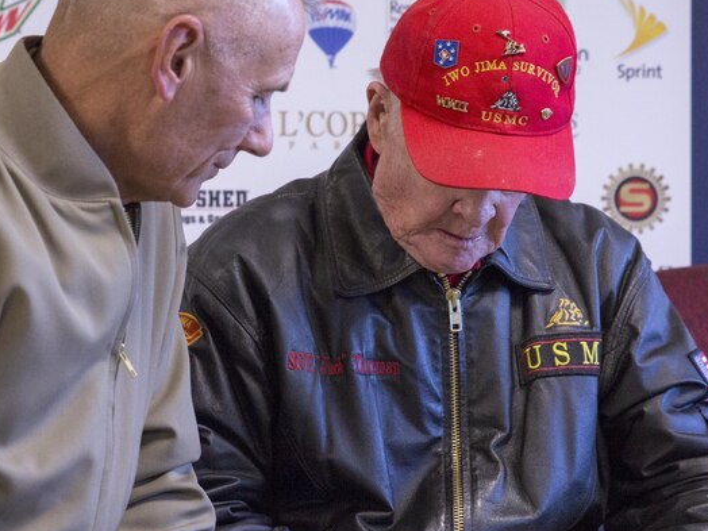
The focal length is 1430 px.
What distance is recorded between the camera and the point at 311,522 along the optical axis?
1813 millimetres

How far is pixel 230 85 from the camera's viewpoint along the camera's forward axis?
4.47ft

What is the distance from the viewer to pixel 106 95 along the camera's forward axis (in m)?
1.36

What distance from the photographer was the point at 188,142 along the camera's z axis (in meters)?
1.39

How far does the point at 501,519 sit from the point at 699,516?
25 centimetres

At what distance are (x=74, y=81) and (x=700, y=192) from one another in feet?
4.54

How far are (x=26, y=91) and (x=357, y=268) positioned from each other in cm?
62

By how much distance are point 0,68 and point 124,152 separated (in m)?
0.14

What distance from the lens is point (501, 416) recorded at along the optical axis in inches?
71.8

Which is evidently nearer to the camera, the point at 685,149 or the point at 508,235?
the point at 508,235

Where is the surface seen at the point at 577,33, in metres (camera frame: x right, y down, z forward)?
(0.37, -0.38, 2.43)

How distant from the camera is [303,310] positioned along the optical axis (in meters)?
1.82

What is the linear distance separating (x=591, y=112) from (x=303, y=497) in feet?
3.08

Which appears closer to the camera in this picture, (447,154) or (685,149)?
(447,154)

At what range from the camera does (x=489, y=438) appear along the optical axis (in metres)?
1.81

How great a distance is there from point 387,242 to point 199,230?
0.61 m

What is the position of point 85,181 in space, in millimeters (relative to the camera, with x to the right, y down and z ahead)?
(-254, -79, 1349)

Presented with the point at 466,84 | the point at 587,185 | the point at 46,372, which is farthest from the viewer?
the point at 587,185

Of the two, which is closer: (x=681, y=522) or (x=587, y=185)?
(x=681, y=522)

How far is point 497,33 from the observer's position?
5.80 feet

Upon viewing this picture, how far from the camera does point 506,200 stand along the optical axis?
179cm

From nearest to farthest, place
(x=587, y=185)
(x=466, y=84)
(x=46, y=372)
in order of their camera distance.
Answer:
(x=46, y=372) < (x=466, y=84) < (x=587, y=185)

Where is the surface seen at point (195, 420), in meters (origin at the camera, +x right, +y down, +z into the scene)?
(-0.19, 0.19, 1.69)
